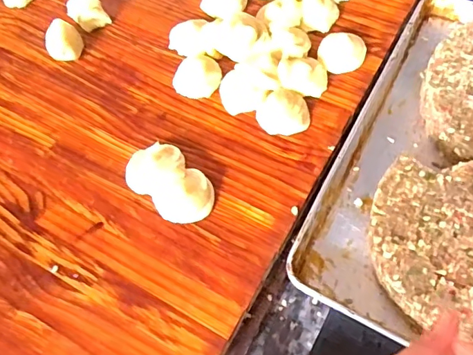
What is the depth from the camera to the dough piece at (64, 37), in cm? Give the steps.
Edges: (61, 19), (61, 61)
True size across the line of sight ≈ 7.5 cm
Apparent size = 61 - 19 = 42 px
Focal length ≈ 470 px
Depth = focal length · true size / apparent size = 470 · 7.5 / 42 = 83.9 cm
